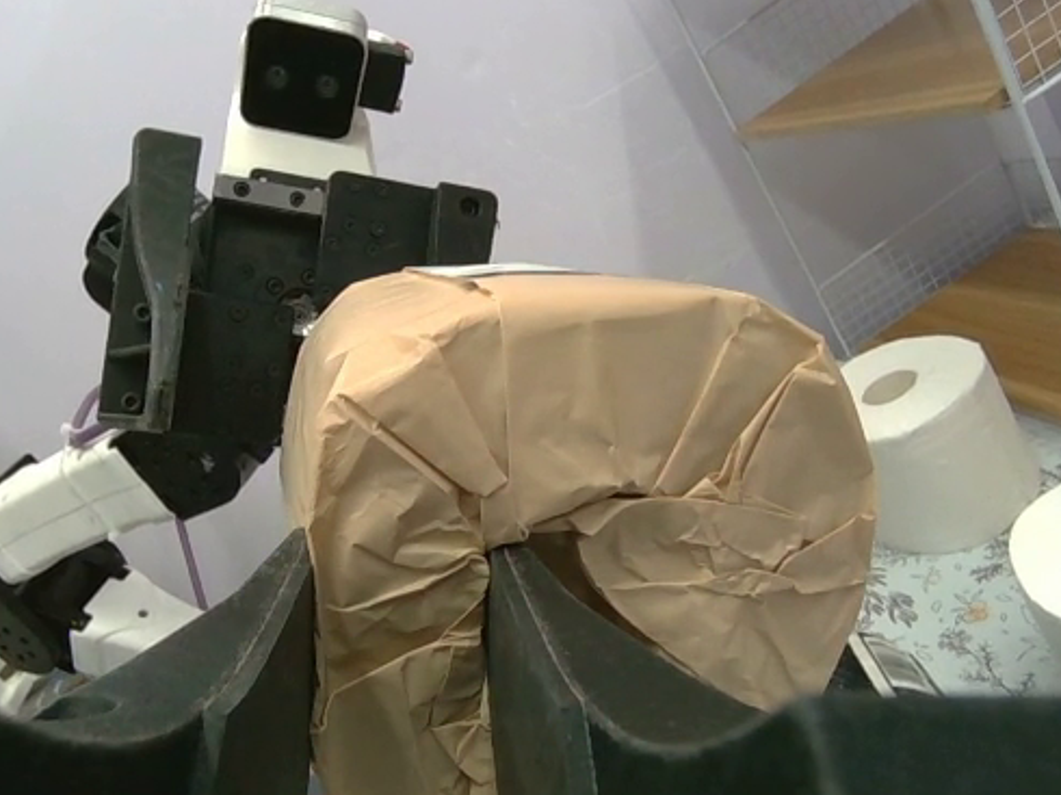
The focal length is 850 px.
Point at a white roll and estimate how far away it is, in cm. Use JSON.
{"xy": [949, 449], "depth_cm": 51.5}
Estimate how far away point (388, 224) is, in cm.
30.3
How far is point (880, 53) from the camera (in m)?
0.627
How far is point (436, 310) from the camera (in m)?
0.131
